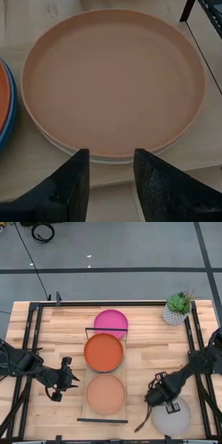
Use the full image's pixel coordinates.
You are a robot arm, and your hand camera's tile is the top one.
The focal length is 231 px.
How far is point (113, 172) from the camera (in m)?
0.224
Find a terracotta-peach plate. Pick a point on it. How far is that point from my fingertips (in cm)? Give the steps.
Where the fingertips would meet: pixel (115, 161), depth ≈ 11.0 cm
Terracotta-peach plate: pixel (110, 80), depth ≈ 27.5 cm
Forward = object depth - fingertip depth = 27.5 - 11.0 = 16.5 cm
Right of the fingertips ≈ 0.9 cm
Down from the fingertips ≈ -6.8 cm
Straight-line distance = √(forward² + right² + down²) = √(16.5² + 0.9² + (-6.8)²) = 17.9 cm
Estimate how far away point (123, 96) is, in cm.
26.5
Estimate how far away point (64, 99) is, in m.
0.262
